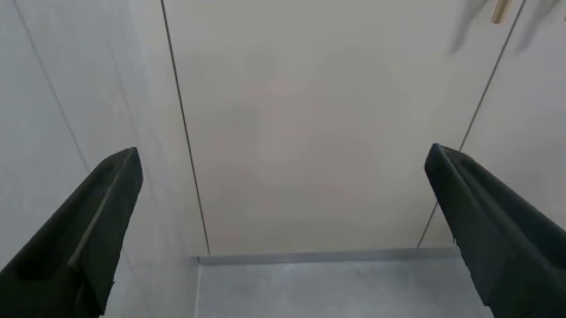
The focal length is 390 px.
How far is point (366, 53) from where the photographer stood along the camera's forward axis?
469mm

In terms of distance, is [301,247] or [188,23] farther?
[301,247]

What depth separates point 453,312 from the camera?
2.498ft

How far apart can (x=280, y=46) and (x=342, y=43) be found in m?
0.071

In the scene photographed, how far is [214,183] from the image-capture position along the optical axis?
0.604 meters

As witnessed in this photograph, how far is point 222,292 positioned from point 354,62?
52.4 cm

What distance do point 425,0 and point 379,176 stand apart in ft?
0.882

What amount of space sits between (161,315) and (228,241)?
233mm

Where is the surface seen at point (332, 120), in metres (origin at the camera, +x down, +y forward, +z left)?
(-0.052, 0.535, -0.067)

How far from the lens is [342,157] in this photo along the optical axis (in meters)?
0.581

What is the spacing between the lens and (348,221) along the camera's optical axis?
2.267ft

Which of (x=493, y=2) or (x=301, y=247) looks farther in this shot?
(x=301, y=247)

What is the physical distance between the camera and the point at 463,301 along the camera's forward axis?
0.775 metres

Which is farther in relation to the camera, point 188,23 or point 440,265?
point 440,265

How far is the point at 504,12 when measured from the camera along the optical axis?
0.435 meters

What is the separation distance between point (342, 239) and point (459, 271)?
28.9 centimetres

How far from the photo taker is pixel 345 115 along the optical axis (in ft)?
1.737

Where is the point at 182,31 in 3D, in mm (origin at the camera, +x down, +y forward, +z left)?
(-144, 439, 115)

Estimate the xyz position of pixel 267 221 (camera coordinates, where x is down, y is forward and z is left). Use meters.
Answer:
(0.110, 0.679, 0.028)

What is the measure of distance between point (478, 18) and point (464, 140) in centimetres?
18.3

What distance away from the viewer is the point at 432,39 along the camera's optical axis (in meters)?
0.461
